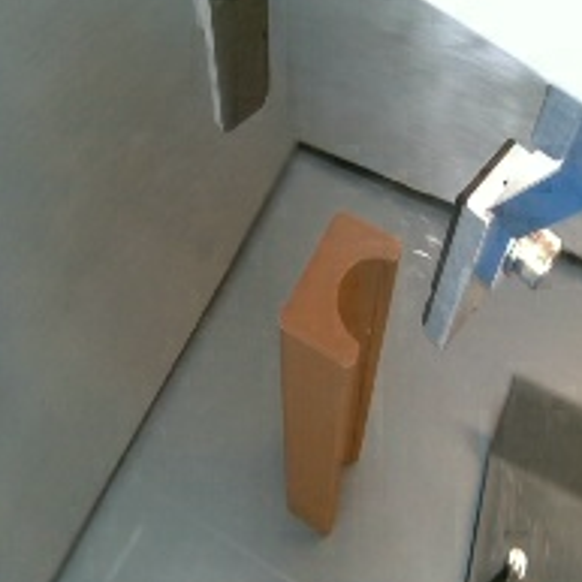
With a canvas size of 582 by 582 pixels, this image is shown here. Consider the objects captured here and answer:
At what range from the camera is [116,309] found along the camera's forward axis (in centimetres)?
29.9

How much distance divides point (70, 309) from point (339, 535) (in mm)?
187

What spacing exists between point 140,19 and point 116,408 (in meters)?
0.199

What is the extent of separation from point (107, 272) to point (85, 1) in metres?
0.132

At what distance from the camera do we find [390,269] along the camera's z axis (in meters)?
0.181

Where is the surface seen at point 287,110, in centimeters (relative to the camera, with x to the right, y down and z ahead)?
(-0.3, -12.0, 41.8)

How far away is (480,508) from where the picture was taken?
0.276 m

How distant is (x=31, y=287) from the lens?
267 millimetres

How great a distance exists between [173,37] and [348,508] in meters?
0.273

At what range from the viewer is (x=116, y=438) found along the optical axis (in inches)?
11.45

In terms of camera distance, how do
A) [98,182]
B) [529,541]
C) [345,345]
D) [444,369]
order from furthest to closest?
[444,369] → [98,182] → [529,541] → [345,345]

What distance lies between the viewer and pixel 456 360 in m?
0.329

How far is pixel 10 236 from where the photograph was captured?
0.262 m

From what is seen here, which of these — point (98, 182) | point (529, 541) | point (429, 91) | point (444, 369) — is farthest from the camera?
point (429, 91)

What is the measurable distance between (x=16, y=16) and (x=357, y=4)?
0.256 meters

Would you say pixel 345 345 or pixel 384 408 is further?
pixel 384 408

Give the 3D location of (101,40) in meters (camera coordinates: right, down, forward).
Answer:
(-0.123, -0.122, 0.308)

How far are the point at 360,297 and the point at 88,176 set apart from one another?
0.630 feet

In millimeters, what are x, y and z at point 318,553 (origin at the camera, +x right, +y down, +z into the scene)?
(16, 114, 272)

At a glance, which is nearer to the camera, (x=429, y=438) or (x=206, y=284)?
(x=429, y=438)

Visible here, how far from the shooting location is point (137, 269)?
12.23 inches

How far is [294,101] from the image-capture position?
421 mm

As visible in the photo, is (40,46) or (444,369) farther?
(444,369)
